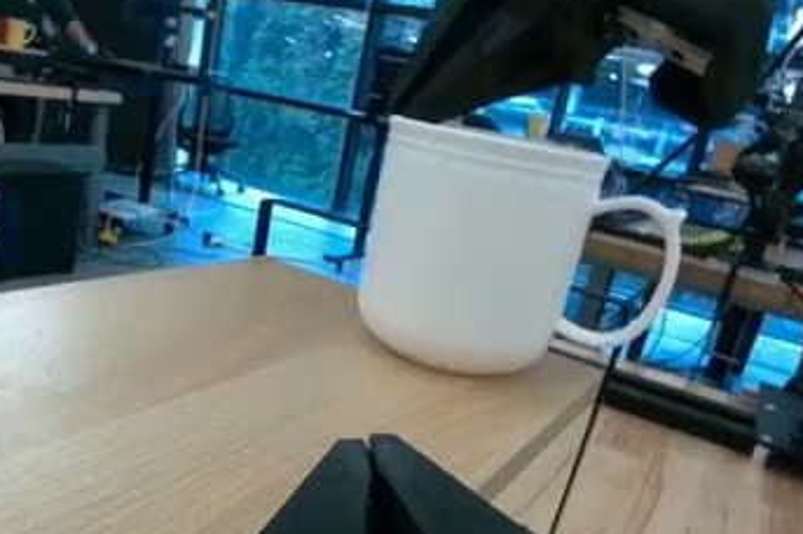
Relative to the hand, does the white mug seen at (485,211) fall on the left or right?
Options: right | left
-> right
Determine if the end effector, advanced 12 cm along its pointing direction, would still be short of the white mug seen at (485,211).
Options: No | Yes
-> Yes
